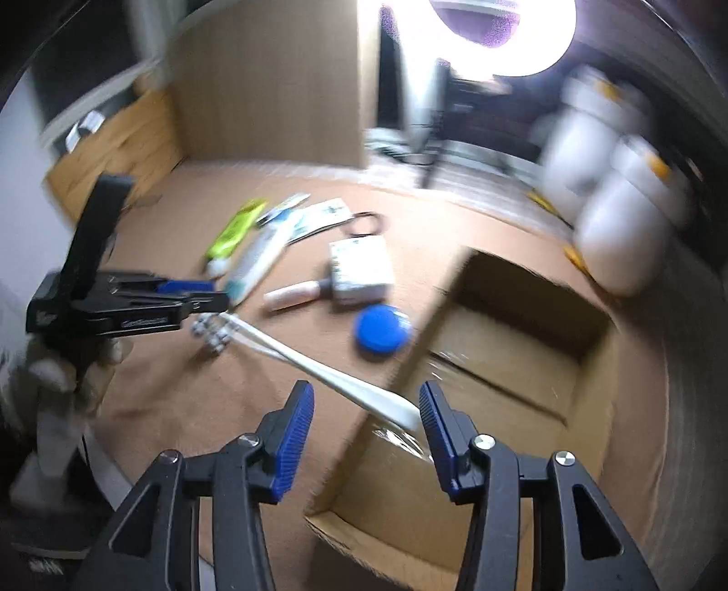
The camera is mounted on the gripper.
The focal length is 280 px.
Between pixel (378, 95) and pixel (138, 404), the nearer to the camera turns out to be pixel (138, 404).
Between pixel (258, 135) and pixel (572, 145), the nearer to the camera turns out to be pixel (572, 145).
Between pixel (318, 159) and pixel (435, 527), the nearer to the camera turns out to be pixel (435, 527).
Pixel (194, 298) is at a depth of 19 centimetres.
